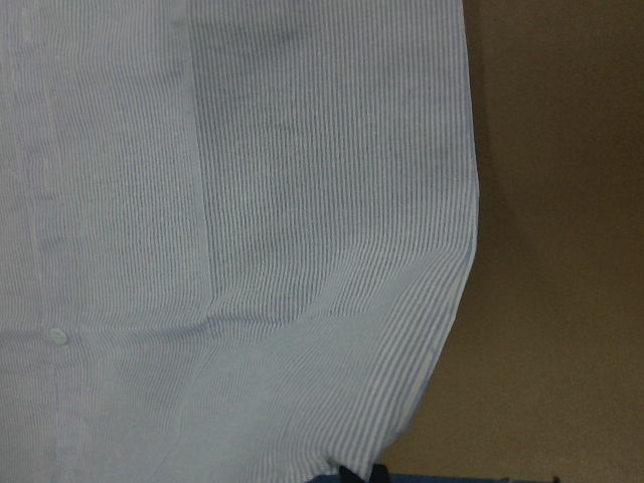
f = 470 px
Give the depth of the surface at (x=545, y=216) relative to the camera. [cm] Answer: 23.8 cm
I'd like the distance from the camera to the surface at (x=456, y=303). [cm] Answer: 21.1 cm
In this picture, how far from the camera is the surface at (x=396, y=30) (cm)? Answer: 24.1 cm
